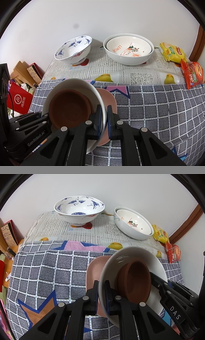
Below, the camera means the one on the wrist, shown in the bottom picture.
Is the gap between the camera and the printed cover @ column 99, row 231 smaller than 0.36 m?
Yes
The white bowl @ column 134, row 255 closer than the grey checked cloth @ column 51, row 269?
Yes
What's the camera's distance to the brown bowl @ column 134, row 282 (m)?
0.126 m
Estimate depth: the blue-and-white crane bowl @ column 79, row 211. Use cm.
27.8 cm
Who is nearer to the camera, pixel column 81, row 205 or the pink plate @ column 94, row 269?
The pink plate @ column 94, row 269
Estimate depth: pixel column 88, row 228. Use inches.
10.7 in
